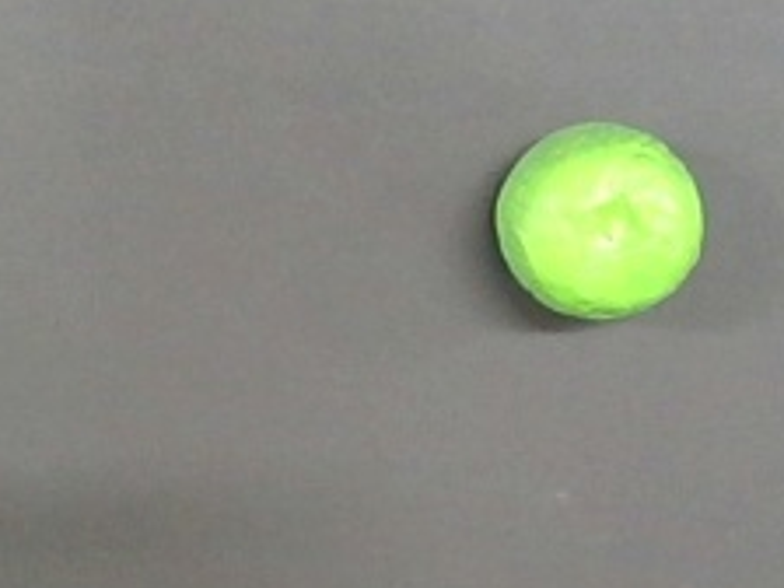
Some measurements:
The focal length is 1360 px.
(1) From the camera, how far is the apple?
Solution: about 18.7 in
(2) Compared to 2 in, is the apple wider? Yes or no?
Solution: yes
